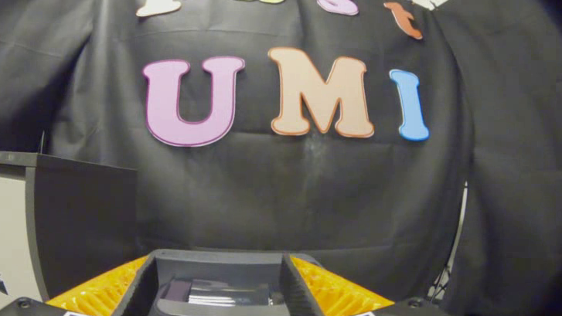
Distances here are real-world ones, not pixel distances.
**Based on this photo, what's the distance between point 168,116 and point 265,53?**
Roughly 363 millimetres in a straight line.

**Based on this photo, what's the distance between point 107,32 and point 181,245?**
Roughly 884 millimetres in a straight line.

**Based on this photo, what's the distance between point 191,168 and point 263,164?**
Roughly 201 millimetres in a straight line.

